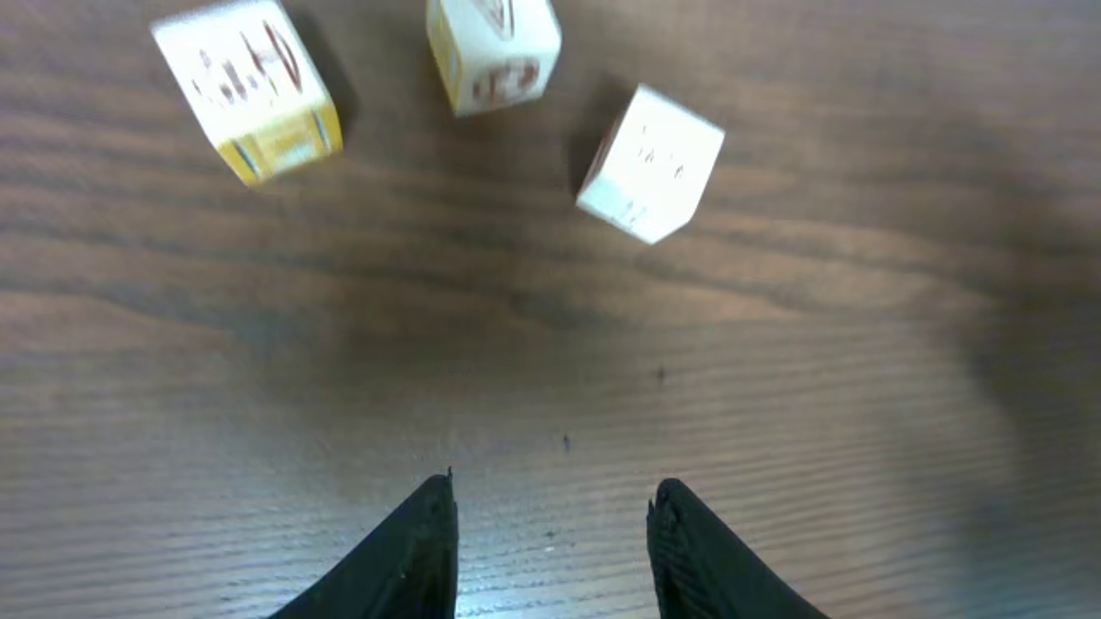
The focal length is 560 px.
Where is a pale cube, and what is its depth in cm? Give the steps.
Location: (243, 67)
Edge pixels: (196, 113), (307, 55)
Span in the image = sqrt((307 - 196)**2 + (113 - 55)**2) = 125 px
True span ~ 3.0 cm
Depth = focal length * true span / span in the image = 560 * 3.0 / 125 = 13.4 cm
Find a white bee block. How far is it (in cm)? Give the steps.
Location: (651, 169)
Edge pixels: (622, 228), (684, 109)
Span in the image = sqrt((684 - 622)**2 + (228 - 109)**2) = 134 px
True span ~ 4.0 cm
Depth = focal length * true span / span in the image = 560 * 4.0 / 134 = 16.7 cm
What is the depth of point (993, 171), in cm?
23.2
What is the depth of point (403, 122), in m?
0.174
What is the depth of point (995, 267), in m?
0.225
